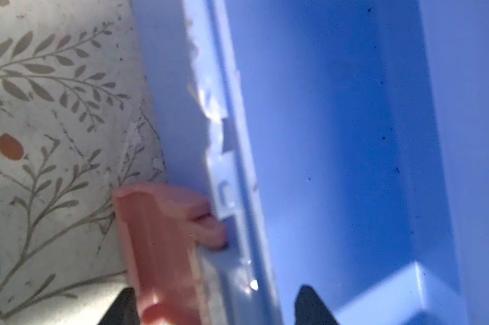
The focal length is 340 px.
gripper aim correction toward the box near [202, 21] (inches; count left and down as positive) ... (0, -3)
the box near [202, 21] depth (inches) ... 3
